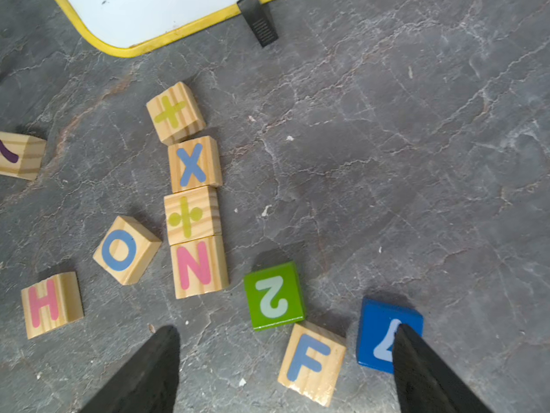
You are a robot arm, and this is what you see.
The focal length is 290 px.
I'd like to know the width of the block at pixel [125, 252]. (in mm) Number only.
33

